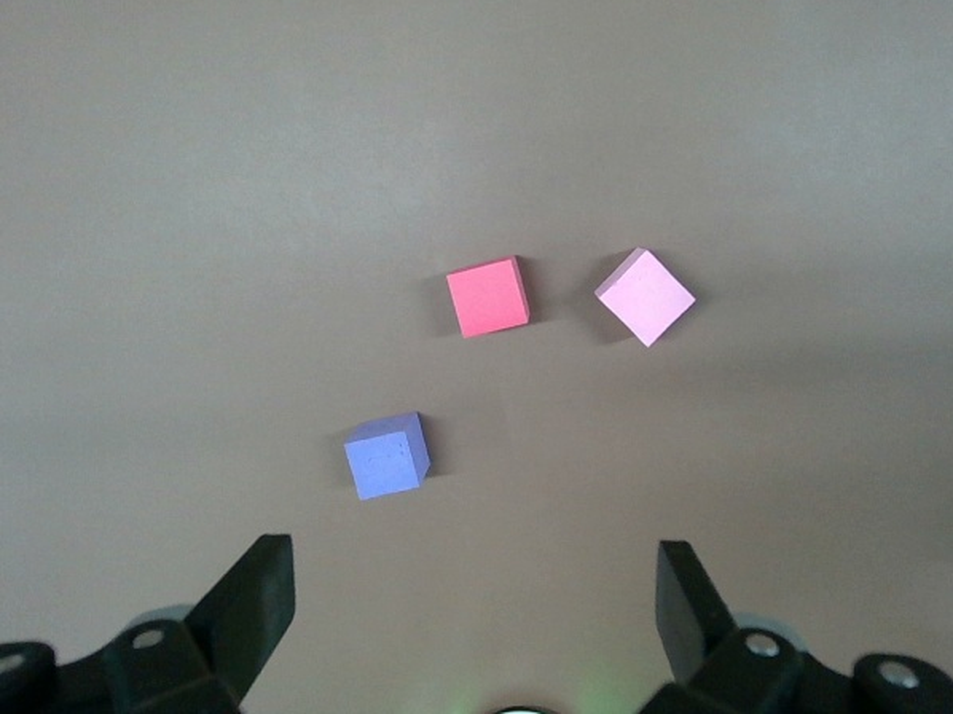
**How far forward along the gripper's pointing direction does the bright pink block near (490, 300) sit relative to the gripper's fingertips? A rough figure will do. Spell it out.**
three hundred ninety-nine millimetres

